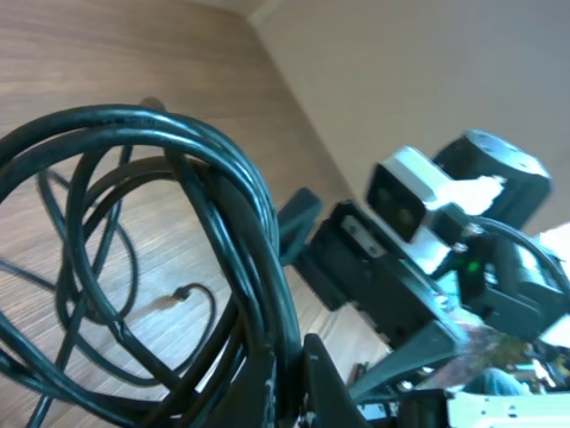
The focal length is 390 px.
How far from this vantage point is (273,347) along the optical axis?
8.4cm

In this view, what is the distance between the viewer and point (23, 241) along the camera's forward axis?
33.6 centimetres

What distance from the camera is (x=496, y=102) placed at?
2.580 ft

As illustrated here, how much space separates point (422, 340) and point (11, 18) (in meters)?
0.518

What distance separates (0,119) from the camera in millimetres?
367

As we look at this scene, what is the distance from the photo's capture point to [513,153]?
0.899 feet

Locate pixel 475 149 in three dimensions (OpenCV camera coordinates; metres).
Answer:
(0.129, -0.044, 0.258)

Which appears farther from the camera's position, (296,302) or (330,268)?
(296,302)

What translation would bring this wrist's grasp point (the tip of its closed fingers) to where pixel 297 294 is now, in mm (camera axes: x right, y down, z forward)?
(19, 93, 515)

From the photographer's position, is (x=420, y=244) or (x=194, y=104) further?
(x=194, y=104)

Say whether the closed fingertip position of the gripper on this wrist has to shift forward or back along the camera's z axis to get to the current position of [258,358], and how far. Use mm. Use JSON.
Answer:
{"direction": "back", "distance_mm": 19}

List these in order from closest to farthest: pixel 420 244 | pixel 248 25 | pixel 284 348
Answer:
pixel 284 348, pixel 420 244, pixel 248 25

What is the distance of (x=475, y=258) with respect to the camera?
0.302m

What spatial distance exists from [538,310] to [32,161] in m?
0.324

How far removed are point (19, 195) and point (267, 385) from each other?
37.4 centimetres

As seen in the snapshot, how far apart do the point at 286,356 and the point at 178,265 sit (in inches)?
15.34

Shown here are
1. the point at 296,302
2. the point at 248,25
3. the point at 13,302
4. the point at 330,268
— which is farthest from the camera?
the point at 248,25

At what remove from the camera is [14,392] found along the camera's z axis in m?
0.286

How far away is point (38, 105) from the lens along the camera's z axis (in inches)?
15.94

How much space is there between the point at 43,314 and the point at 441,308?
1.024 feet

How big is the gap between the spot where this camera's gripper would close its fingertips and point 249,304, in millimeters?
16

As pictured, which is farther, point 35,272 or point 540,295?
point 35,272

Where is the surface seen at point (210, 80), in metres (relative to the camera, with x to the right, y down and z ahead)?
(-0.132, -0.237, 0.686)

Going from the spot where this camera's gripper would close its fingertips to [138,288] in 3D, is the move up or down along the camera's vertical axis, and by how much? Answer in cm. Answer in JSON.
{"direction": "down", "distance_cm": 4.3}

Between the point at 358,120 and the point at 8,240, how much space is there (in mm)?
758

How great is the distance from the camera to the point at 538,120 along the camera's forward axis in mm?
764

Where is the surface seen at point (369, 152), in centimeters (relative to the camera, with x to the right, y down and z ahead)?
(20.6, -14.8, 92.9)
